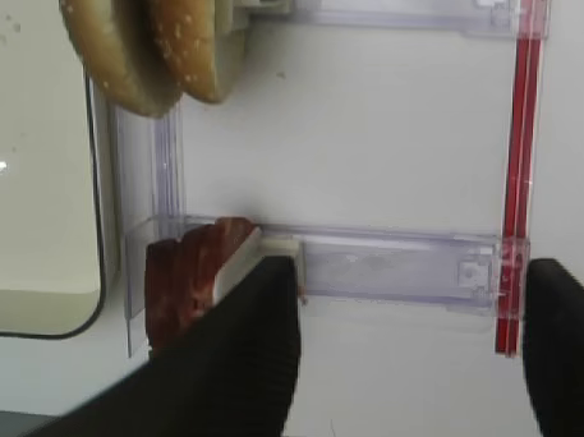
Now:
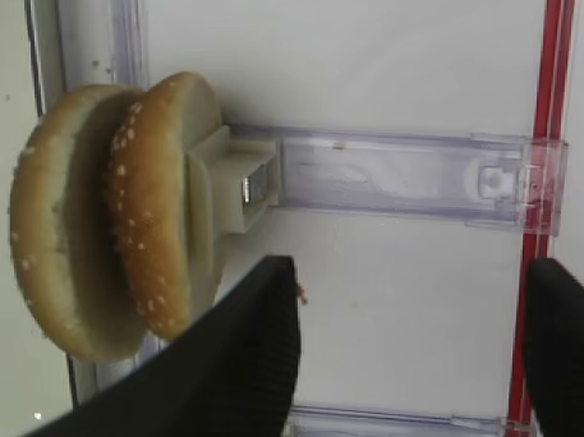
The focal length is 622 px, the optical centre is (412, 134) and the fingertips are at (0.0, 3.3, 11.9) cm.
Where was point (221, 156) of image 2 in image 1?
out of view
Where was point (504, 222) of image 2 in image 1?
[498, 30]
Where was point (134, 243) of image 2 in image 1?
out of view
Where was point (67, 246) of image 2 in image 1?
out of view
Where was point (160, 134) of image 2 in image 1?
out of view
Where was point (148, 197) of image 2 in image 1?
out of view
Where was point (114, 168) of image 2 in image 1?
out of view
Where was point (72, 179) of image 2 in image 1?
out of view
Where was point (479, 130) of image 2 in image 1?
out of view
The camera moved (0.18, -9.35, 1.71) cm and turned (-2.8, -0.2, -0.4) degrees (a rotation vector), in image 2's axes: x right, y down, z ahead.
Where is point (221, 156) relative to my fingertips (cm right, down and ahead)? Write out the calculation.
In image 1: out of view, so can't triangulate
Depth ≈ 22.6 cm
Right of the camera = (x - centre x) · depth / focal length = (221 - 412) · 22.6 / 622 = -6.9 cm
Down from the camera = (y - centre y) · depth / focal length = (156 - 134) · 22.6 / 622 = 0.8 cm
From the fingertips = (right, down, depth) - fingertips = (-6.9, 0.8, 22.6) - (0.0, 3.3, 11.9) = (-6.9, -2.5, 10.7) cm
Between the fingers? no
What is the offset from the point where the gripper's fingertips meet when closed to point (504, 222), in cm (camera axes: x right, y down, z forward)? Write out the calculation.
In image 1: (498, 30)
Lens distortion: small
Without the rotation = (498, 30) rotated by (2.8, 0.2, 0.4) degrees = (502, -1)
Disparity in y = -1 - 222 = -223 px
Pixels from centre = -1 - 134 = -135 px
Depth = (focal length · move down - pixels from centre · move ahead) / disparity = (622 · (-9.35) - (-135) · 1.71) / (-223) = (-5815.7 - (-230.85)) / (-223) = -5584.85 / (-223) = 25.0 cm
Right of the camera = (x - centre x) · depth / focal length = (504 - 412) · 25.0 / 622 = 3.7 cm
Down from the camera = (y - centre y) · depth / focal length = (222 - 134) · 25.0 / 622 = 3.5 cm
From the fingertips = (right, down, depth) - fingertips = (3.7, 3.5, 25.0) - (0.0, 3.3, 11.9) = (3.7, 0.2, 13.1) cm
Between the fingers? no
